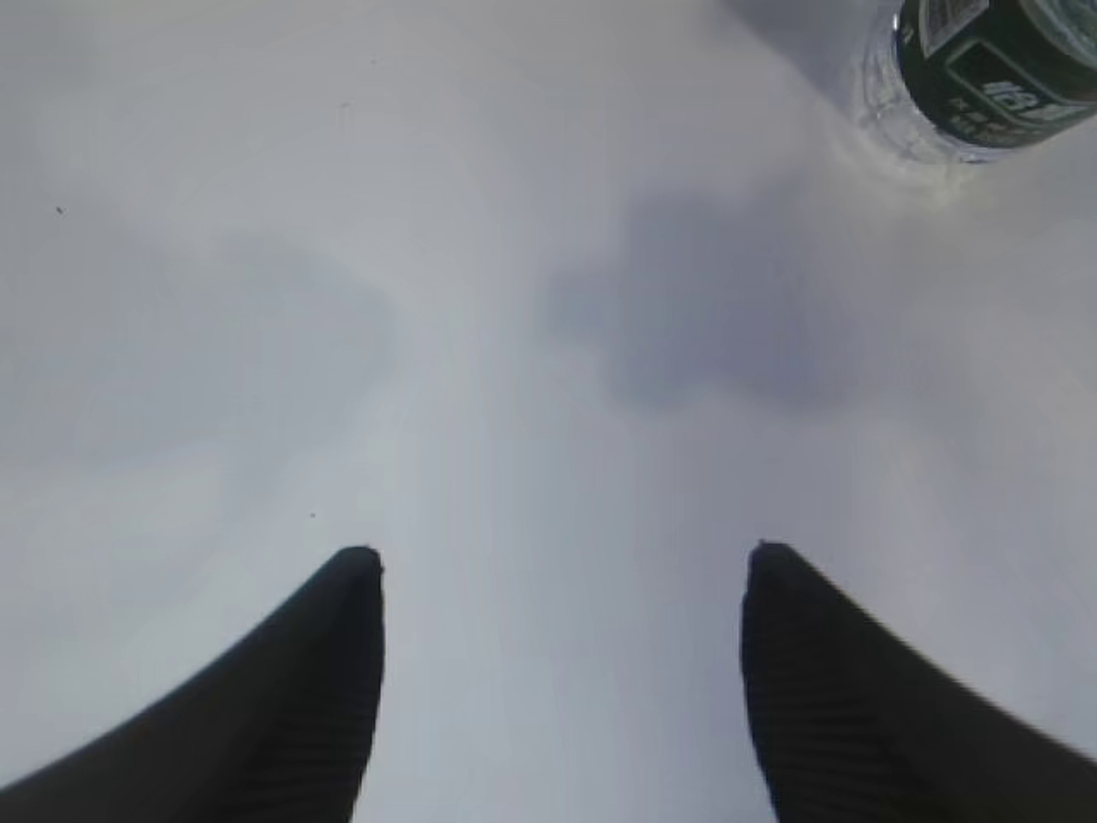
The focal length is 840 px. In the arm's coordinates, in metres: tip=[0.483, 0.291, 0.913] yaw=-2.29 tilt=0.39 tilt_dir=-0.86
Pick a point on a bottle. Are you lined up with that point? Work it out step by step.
Bottle: pixel (991, 71)
Spot straight below the gripper: (532, 495)
Gap right in the picture ≈ 0.107 m
Gap up in the picture ≈ 0.110 m
Picture right, in the arm's axes = (cos(yaw), sin(yaw)) = (cos(-2.29), sin(-2.29)) = (-0.659, -0.752)
Picture up, in the arm's axes = (-sin(yaw), cos(yaw)) = (0.752, -0.659)
Move = gap right × picture right + gap up × picture up = 0.107 × (-0.659, -0.752) + 0.110 × (0.752, -0.659) = (0.012, -0.153) m
New position = tip + move = (0.483, 0.291) + (0.012, -0.153) = (0.495, 0.138) m
Distance to move = √(0.012² + (-0.153)²) = 0.153 m
Lined up (within 0.02 m)? 0.153 ≥ 0.02, so no
